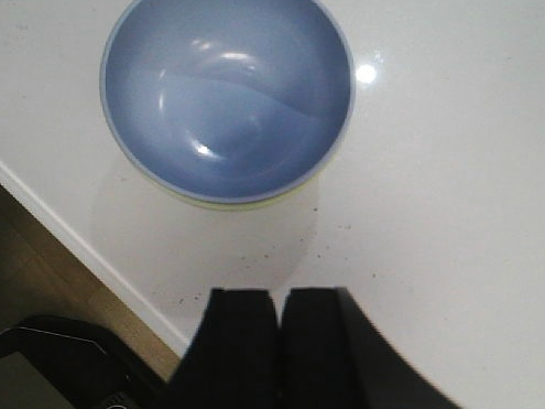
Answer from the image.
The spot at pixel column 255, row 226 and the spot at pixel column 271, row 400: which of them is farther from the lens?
the spot at pixel column 255, row 226
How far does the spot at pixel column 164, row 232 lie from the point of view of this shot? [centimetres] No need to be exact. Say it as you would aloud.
thirty-three centimetres
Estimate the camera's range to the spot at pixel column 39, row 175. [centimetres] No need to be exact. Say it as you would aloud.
thirty-four centimetres
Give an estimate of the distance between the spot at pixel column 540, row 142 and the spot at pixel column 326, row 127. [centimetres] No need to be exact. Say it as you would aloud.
fifteen centimetres
